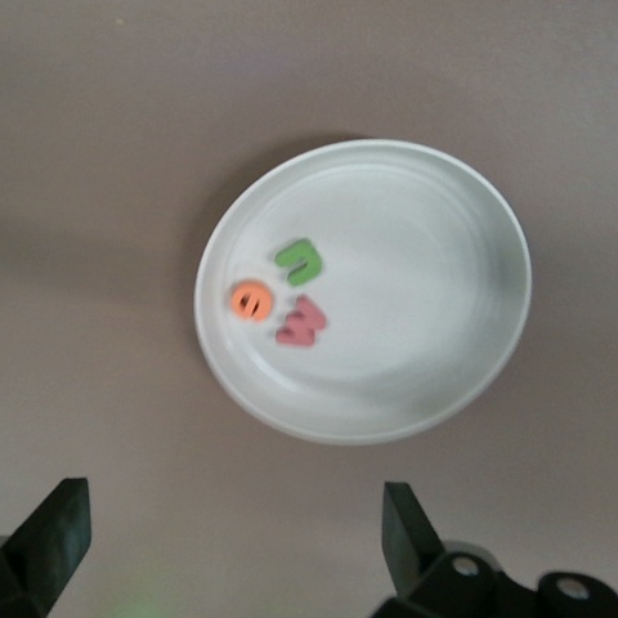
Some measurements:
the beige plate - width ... 20.1 centimetres
